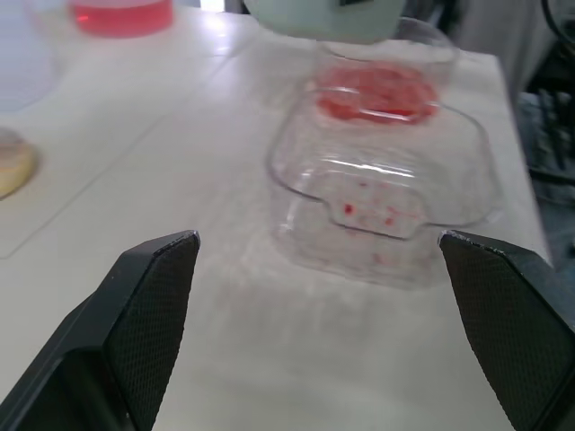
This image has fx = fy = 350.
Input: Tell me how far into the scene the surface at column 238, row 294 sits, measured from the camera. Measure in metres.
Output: 0.24 m.
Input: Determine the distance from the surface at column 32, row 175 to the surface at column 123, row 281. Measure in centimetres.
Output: 33 cm.
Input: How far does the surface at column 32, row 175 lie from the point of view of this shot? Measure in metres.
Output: 0.32 m.
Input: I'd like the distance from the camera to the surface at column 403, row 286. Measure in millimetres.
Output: 249 mm.
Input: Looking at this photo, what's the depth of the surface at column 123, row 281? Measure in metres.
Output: 0.07 m.
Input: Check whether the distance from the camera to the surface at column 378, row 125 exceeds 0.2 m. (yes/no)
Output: Yes.
